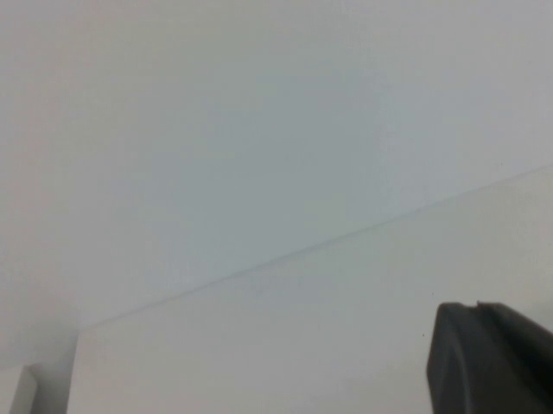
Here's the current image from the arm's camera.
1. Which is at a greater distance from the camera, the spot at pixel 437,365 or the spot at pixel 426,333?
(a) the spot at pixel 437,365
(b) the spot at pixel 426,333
b
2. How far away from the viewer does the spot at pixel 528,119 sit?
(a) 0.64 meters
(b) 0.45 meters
a
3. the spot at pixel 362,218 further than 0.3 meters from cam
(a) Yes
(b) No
a
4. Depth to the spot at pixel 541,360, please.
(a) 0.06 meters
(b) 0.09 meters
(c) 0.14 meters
b
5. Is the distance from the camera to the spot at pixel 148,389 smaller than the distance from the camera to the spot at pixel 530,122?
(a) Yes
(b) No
a
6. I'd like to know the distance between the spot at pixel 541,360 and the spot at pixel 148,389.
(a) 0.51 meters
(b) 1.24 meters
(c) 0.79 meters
a
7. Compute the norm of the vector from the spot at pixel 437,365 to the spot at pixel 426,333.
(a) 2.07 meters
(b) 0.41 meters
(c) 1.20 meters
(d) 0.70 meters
b
